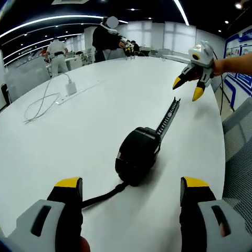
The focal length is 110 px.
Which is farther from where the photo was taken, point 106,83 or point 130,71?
point 130,71

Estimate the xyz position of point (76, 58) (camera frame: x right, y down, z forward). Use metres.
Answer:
(-1.541, -2.027, 2.677)

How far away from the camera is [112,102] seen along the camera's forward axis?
37.4 centimetres

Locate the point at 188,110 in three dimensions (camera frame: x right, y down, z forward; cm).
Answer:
(21.8, -5.6, 34.3)

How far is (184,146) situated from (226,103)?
2986mm

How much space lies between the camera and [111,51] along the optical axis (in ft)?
4.095

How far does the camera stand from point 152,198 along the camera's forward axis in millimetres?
151

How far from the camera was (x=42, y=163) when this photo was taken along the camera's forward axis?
7.66 inches

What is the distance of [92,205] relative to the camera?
0.467 feet

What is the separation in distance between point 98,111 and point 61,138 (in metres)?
0.141

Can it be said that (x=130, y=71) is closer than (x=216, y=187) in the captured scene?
No

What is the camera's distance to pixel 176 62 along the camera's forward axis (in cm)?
138.8

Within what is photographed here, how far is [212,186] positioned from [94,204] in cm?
22.3

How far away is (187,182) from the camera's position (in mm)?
90

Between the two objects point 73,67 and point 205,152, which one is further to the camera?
point 73,67

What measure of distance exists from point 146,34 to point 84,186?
6.353m

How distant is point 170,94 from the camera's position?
43.5 cm
